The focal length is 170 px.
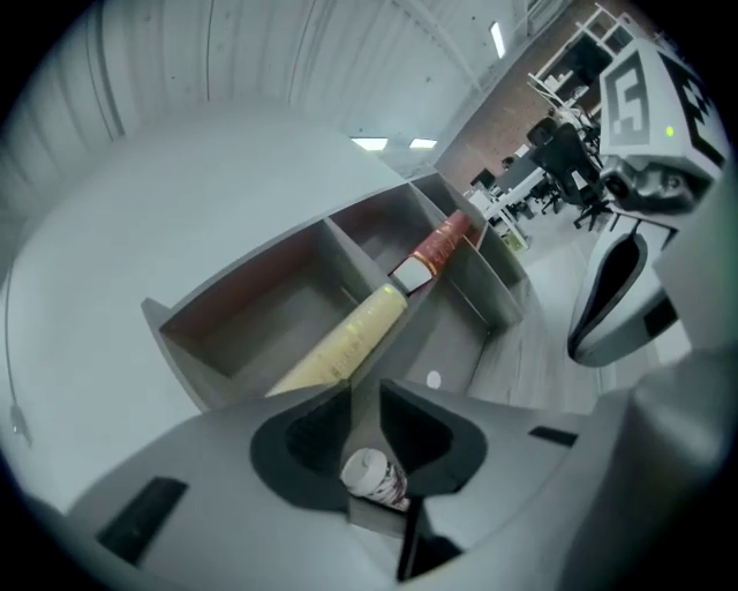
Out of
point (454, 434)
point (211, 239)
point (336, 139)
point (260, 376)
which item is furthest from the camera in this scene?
point (336, 139)

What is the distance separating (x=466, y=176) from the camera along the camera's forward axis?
4.157m

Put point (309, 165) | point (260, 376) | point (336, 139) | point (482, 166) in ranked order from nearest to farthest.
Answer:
1. point (260, 376)
2. point (309, 165)
3. point (336, 139)
4. point (482, 166)

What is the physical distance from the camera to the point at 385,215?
521mm

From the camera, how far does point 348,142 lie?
713 mm

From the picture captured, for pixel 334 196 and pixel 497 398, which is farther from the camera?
pixel 334 196

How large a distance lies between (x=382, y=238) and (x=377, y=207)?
9.6 centimetres

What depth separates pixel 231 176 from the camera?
395 mm

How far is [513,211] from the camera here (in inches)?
124.54

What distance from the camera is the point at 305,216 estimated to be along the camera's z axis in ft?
1.448

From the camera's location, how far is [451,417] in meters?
0.059

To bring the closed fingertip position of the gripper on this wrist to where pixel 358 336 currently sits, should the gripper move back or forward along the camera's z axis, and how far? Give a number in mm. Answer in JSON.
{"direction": "forward", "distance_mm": 84}

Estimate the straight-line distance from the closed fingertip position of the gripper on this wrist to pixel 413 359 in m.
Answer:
0.336

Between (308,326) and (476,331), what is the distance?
0.523 m

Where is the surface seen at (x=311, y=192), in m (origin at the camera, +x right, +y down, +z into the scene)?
(-0.180, -0.321, 0.486)

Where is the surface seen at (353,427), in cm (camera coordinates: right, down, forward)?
(-3.2, 26.7, 29.8)

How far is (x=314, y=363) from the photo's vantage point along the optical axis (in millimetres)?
168

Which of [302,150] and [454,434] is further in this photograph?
[302,150]

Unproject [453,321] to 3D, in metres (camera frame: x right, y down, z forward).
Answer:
(0.261, 0.084, 0.504)

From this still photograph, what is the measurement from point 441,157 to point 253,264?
6.160 metres

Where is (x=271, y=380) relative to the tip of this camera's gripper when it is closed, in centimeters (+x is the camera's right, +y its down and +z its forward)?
(-18.5, 10.3, 16.3)

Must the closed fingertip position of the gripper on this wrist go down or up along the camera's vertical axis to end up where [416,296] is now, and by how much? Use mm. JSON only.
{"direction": "up", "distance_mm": 51}

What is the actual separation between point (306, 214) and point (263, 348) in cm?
36.2

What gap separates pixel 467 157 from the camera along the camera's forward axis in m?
3.797

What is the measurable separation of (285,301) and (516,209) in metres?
4.981

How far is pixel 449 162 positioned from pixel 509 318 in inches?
228.32

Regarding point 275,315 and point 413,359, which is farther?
point 413,359
